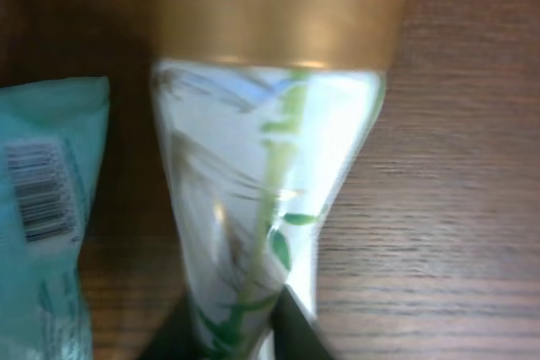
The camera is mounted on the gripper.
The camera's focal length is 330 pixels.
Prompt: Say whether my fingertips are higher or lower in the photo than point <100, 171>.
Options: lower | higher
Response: lower

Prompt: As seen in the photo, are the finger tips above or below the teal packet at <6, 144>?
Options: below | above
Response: below

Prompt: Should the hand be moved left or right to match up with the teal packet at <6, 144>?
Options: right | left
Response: left

